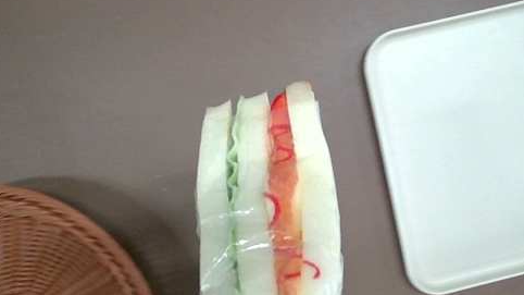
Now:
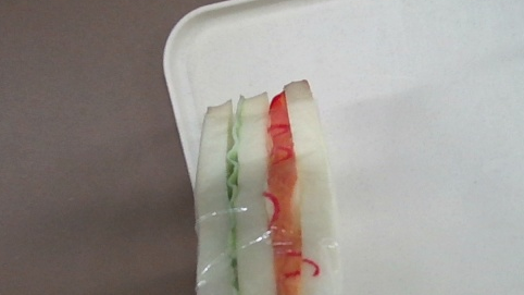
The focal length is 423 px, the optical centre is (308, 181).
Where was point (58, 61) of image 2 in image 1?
[290, 63]
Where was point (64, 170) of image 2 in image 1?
hidden
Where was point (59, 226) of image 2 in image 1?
hidden
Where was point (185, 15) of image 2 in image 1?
[378, 33]
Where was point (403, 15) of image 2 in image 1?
[512, 32]
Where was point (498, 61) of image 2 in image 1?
out of view
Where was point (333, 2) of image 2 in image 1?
[469, 24]
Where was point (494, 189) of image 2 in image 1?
out of view
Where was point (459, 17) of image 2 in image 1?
out of view
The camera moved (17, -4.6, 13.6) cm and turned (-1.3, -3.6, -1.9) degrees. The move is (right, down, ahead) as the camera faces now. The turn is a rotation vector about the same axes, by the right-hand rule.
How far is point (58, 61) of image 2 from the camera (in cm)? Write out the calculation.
In image 1: (290, 63)
Lens distortion: small
With the camera's turn undone = (290, 63) rotated by (1.3, 3.6, 1.9) degrees = (321, 53)
Disparity in x = 321 − 58 = 263 px
Pixels from centre = 321 − 308 = 13 px
Depth = (focal length × move right − pixels from centre × move ahead) ÷ disparity = (423 × 17 − 13 × 13.6) ÷ 263 = (7191 − 176.8) ÷ 263 = 7014.2 ÷ 263 = 26.7 cm
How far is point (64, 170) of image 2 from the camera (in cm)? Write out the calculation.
In image 1: hidden, so can't triangulate
Estimated depth ≈ 27.5 cm
